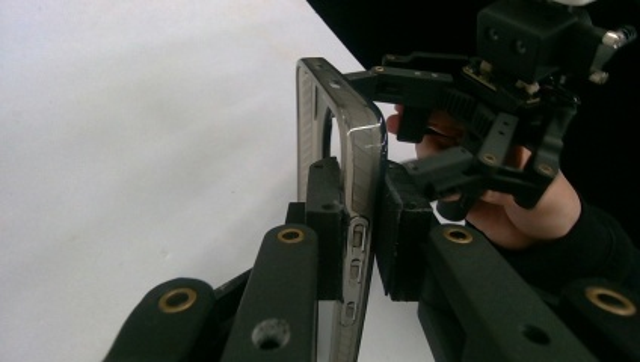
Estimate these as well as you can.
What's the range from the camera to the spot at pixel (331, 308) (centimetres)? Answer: 9.8 cm
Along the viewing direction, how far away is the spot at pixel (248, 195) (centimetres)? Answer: 26.7 cm
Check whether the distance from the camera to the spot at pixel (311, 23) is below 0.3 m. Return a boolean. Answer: false
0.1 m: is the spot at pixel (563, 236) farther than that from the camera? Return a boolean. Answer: true
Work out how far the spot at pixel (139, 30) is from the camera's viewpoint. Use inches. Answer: 10.9 in
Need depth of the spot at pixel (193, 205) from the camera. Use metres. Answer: 0.236 m
